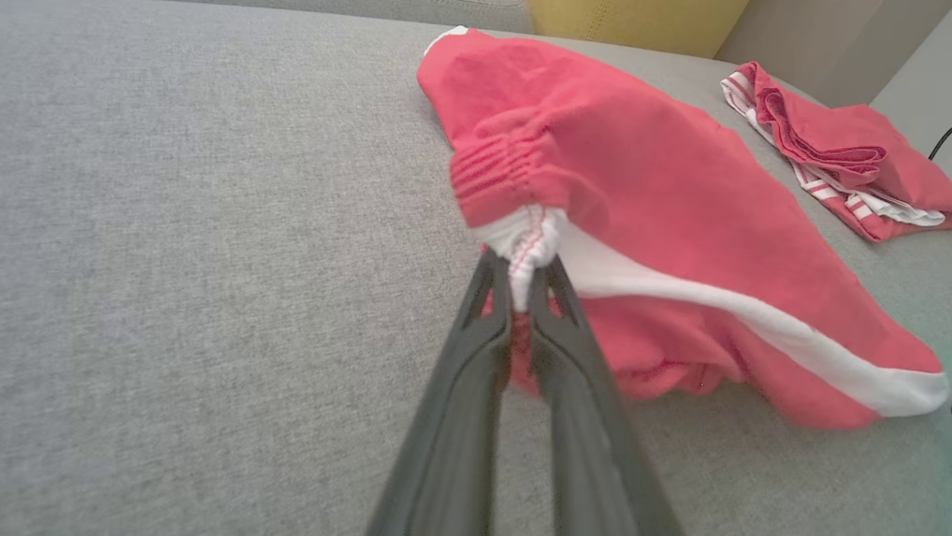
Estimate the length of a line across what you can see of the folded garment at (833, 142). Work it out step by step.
True size ≈ 19.5 cm
Opposite edges: (748, 62), (926, 229)
Size in pixels = √((926 − 748)² + (229 − 62)²) = 244 px
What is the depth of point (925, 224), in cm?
35.0
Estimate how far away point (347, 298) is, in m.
0.16
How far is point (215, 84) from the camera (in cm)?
22.0
